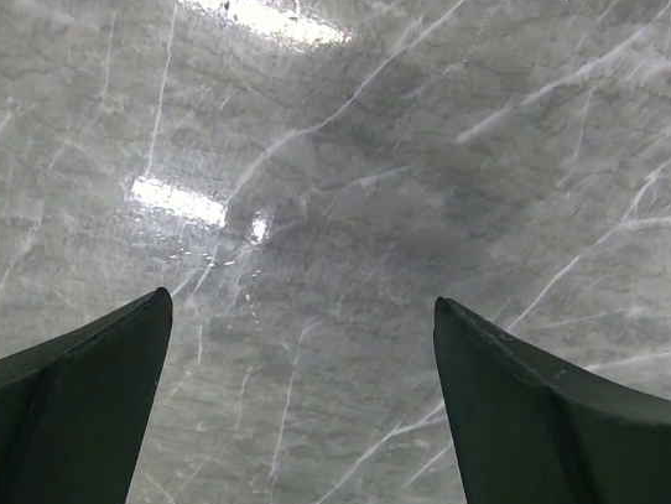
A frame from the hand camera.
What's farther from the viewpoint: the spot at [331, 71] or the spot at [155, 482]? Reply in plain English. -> Farther: the spot at [155, 482]
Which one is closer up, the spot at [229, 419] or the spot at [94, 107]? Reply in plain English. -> It's the spot at [94, 107].
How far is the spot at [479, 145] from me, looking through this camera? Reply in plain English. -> Around 20.3cm.
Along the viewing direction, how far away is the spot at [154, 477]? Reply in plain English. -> Estimated at 26.0cm.
